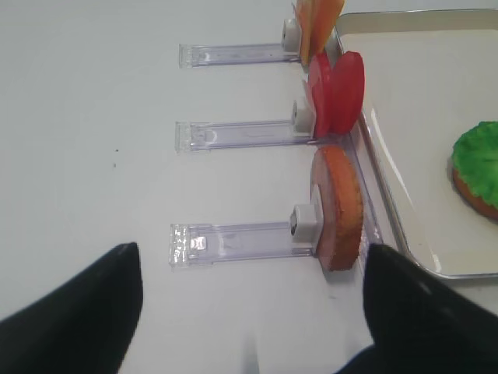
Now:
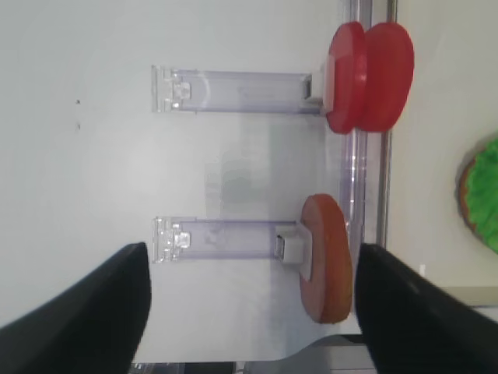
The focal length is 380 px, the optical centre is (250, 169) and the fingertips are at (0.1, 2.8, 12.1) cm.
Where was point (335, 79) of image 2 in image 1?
[313, 94]
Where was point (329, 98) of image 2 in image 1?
[311, 105]
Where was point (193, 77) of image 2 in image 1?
[206, 129]
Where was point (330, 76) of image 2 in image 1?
[309, 96]
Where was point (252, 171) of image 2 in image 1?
[257, 187]
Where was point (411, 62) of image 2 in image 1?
[362, 71]
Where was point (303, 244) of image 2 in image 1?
[314, 206]
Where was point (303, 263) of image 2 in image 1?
[316, 224]
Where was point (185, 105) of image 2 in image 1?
[201, 144]
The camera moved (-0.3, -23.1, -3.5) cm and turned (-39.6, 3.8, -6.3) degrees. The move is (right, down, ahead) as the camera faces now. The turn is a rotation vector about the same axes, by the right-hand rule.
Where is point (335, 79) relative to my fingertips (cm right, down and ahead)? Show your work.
Match in image 1: (313, 94)
Lens distortion: small
Corrected for the turn = (313, 94) rotated by (39.6, -3.8, 6.3) degrees = (345, -278)
Parallax in y = -278 - 79 = -357 px
Pixels from centre = -278 - 169 = -447 px
Depth = (focal length · move down - pixels from centre · move ahead) / parallax = (380 · (-23.1) - (-447) · (-3.5)) / (-357) = (-8778 - 1564.5) / (-357) = -10342.5 / (-357) = 29.0 cm
Right of the camera = (x - centre x) · depth / focal length = (335 - 250) · 29.0 / 380 = 6.5 cm
Down from the camera = (y - centre y) · depth / focal length = (79 - 169) · 29.0 / 380 = -6.9 cm
From the fingertips = (right, down, depth) - fingertips = (6.5, -6.9, 29.0) - (0.1, 2.8, 12.1) = (6.4, -9.7, 16.9) cm
Between the fingers? no
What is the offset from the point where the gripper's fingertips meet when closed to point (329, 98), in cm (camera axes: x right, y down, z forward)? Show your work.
Match in image 1: (311, 105)
Lens distortion: small
Corrected for the turn = (311, 105) rotated by (39.6, -3.8, 6.3) degrees = (337, -254)
Parallax in y = -254 - 98 = -352 px
Pixels from centre = -254 - 169 = -423 px
Depth = (focal length · move down - pixels from centre · move ahead) / parallax = (380 · (-23.1) - (-423) · (-3.5)) / (-352) = (-8778 - 1480.5) / (-352) = -10258.5 / (-352) = 29.1 cm
Right of the camera = (x - centre x) · depth / focal length = (329 - 250) · 29.1 / 380 = 6.0 cm
Down from the camera = (y - centre y) · depth / focal length = (98 - 169) · 29.1 / 380 = -5.4 cm
From the fingertips = (right, down, depth) - fingertips = (6.0, -5.4, 29.1) - (0.1, 2.8, 12.1) = (5.9, -8.2, 17.0) cm
Between the fingers? no
